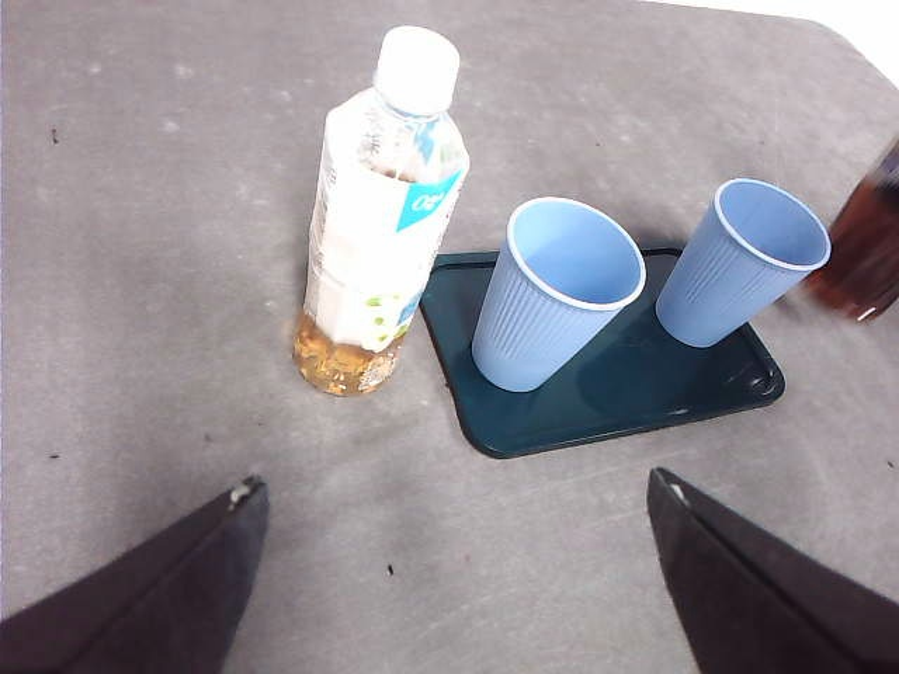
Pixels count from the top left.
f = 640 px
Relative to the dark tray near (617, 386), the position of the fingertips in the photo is lower.
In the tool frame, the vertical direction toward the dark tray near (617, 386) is down.
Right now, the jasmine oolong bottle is 17 cm from the gripper tips.
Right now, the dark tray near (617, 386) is 34 cm from the gripper tips.
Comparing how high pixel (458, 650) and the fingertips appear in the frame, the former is lower.
